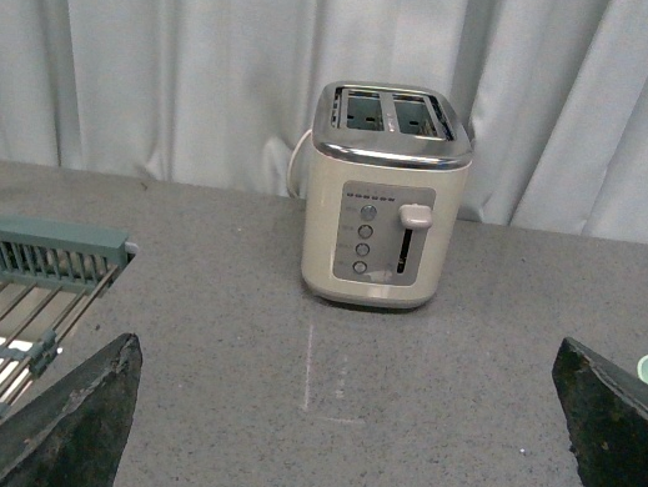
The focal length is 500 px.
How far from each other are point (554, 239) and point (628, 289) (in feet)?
0.399

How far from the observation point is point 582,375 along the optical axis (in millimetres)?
91

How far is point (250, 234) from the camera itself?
0.664 metres

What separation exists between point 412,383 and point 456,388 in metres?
0.040

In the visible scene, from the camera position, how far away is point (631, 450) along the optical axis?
8.0 cm

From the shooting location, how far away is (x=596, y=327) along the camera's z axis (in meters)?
0.555

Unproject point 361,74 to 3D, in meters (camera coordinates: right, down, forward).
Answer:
(0.049, -0.224, 0.671)

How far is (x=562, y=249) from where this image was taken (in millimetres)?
698

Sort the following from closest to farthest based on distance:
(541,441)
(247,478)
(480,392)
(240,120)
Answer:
1. (247,478)
2. (541,441)
3. (480,392)
4. (240,120)

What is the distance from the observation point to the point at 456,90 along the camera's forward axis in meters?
0.666

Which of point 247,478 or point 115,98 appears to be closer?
point 247,478

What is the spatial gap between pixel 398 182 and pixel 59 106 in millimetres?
595

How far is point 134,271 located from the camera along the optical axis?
57.2 cm

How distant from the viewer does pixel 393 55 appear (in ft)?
2.133

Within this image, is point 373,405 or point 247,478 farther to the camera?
point 373,405

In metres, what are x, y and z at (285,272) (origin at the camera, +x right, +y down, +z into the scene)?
(-0.046, 0.035, 0.591)

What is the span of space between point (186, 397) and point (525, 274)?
0.438 metres

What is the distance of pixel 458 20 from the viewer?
60.6 cm

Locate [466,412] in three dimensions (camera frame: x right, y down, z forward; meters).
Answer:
(0.124, 0.148, 0.436)

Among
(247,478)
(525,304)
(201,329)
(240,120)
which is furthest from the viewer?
(240,120)

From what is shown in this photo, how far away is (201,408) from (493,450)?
0.243 metres

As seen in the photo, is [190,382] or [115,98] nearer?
[190,382]

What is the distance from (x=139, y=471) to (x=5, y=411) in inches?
7.17
